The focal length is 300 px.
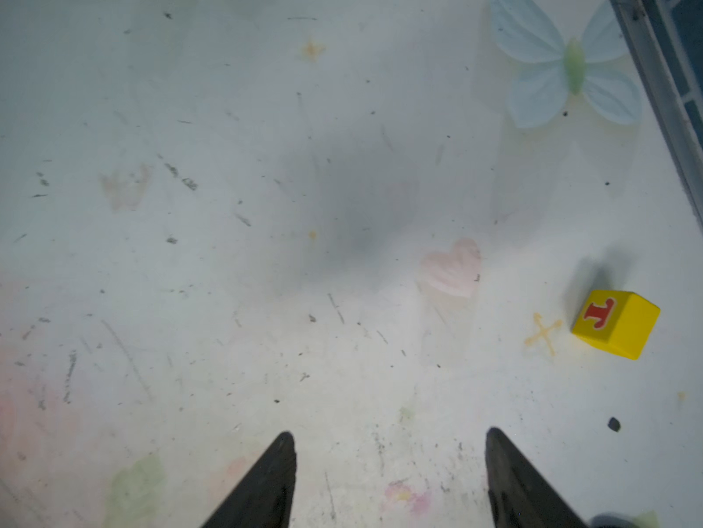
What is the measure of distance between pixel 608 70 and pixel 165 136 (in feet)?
0.892

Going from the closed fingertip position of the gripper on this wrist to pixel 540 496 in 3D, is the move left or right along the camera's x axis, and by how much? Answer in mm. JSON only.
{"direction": "right", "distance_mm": 32}

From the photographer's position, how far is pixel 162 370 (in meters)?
0.184

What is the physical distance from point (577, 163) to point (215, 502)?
0.289 metres

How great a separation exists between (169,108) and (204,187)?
47 mm

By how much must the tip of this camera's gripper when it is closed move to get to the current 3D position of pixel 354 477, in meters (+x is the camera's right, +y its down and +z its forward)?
(-0.008, 0.065, 0.082)

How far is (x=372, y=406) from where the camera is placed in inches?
6.86

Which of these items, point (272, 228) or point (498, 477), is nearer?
point (498, 477)

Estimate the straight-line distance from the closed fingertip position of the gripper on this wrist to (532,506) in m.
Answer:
0.045

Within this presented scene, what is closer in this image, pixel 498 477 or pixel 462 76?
pixel 498 477

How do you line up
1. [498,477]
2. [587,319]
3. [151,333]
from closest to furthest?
1. [498,477]
2. [587,319]
3. [151,333]

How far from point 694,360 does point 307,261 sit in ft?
0.822

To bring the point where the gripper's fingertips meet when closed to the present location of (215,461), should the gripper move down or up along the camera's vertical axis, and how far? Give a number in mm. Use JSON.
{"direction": "down", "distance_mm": 54}

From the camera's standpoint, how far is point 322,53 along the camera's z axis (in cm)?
18.6

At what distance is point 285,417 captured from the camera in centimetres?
17.8

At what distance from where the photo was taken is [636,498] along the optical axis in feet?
0.525

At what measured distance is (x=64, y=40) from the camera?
19.6 centimetres

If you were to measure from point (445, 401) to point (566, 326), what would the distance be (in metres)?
0.087

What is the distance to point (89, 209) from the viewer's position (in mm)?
191

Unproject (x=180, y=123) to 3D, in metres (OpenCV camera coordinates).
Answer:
(-0.098, -0.076, 0.190)

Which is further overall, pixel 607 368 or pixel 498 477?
pixel 607 368

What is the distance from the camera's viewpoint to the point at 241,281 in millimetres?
183

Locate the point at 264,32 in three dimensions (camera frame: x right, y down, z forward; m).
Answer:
(-0.050, -0.127, 0.189)

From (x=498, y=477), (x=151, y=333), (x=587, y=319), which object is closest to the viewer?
(x=498, y=477)

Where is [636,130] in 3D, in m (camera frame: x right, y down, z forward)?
(0.180, -0.079, 0.170)

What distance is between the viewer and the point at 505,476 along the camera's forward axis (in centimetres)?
7.0

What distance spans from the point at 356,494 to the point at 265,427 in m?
0.066
